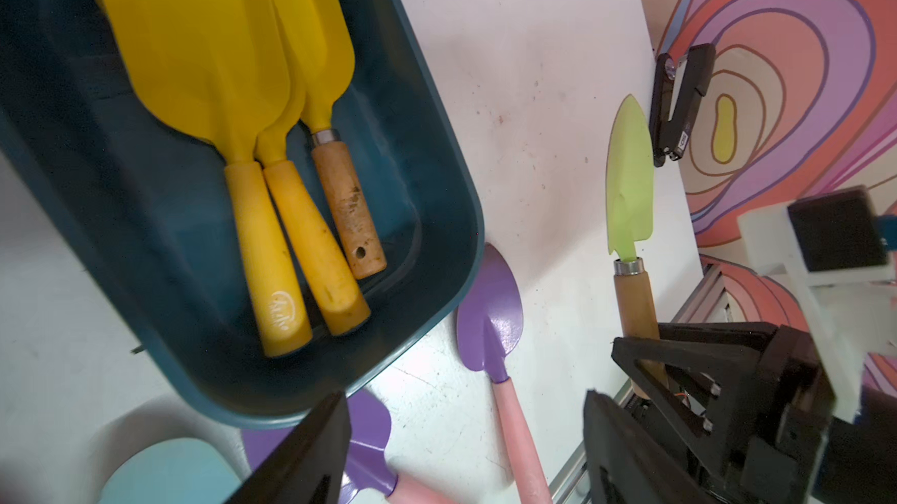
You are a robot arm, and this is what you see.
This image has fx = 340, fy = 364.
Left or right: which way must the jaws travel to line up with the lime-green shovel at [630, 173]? Right
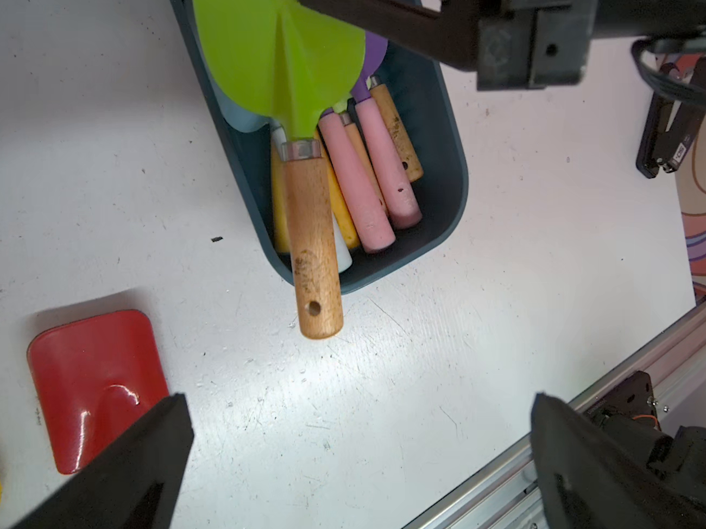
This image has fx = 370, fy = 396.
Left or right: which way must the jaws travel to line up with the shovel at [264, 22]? Left
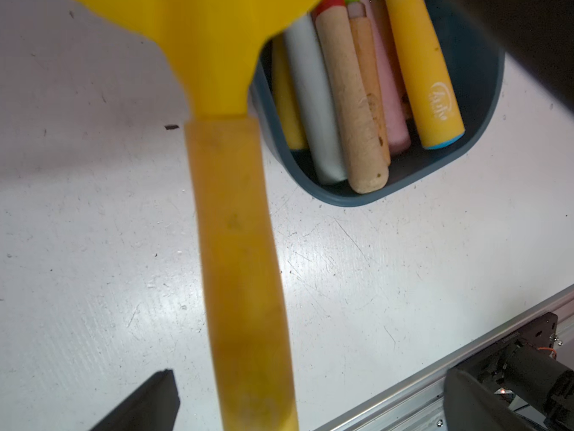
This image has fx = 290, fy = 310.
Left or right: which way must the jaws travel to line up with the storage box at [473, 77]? Right
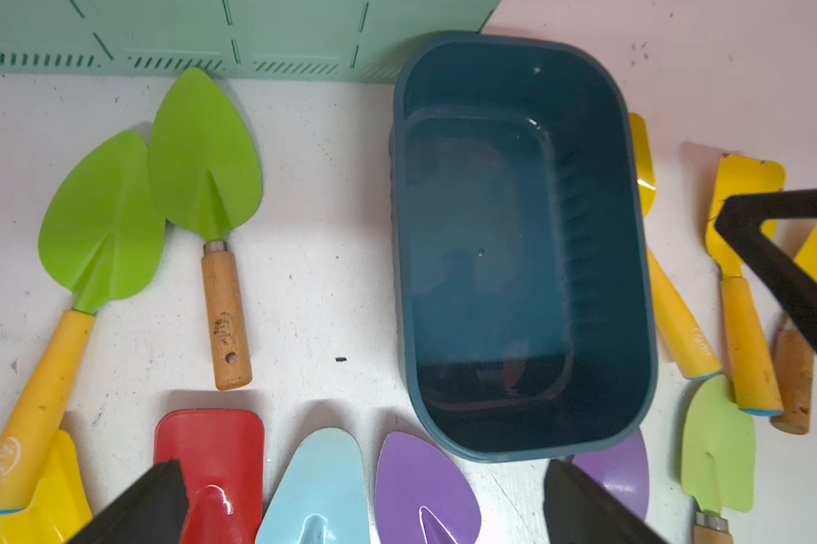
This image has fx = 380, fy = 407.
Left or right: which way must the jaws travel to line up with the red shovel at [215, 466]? Left
